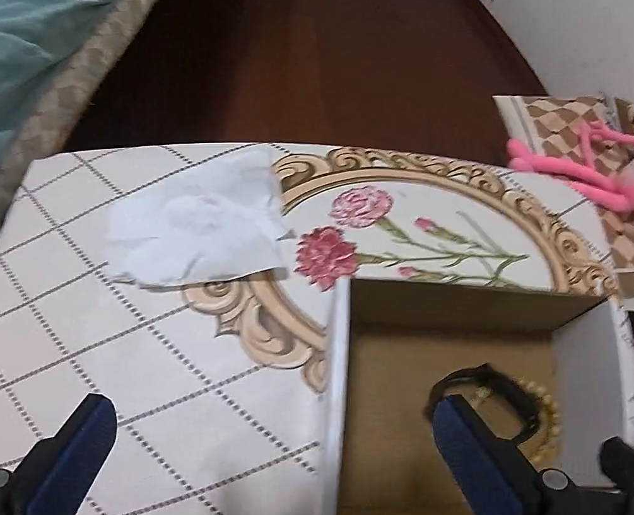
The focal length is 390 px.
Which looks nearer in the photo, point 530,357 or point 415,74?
point 530,357

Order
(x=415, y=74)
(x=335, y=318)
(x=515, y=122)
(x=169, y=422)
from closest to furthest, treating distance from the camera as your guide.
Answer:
(x=335, y=318), (x=169, y=422), (x=515, y=122), (x=415, y=74)

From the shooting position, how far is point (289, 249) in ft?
0.889

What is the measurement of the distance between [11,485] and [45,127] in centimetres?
43.6

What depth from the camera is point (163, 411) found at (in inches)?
8.36

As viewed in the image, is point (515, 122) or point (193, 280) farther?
point (515, 122)

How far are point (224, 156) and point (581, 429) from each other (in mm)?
325

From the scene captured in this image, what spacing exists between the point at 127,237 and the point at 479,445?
25.9 cm

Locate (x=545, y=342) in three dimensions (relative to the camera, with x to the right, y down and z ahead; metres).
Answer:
(0.171, 0.059, 0.247)

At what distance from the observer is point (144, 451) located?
0.653 feet

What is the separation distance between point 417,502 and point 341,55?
1.210 m

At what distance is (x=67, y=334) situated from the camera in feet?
0.749

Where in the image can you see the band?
(515, 394)

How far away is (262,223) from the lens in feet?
0.890

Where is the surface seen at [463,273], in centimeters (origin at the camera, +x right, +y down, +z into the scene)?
(10.9, 1.1, 27.3)

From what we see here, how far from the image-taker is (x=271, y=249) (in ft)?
0.860

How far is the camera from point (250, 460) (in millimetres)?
204

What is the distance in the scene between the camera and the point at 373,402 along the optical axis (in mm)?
224

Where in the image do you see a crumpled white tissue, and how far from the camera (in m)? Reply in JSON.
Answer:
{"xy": [201, 229], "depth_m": 0.265}
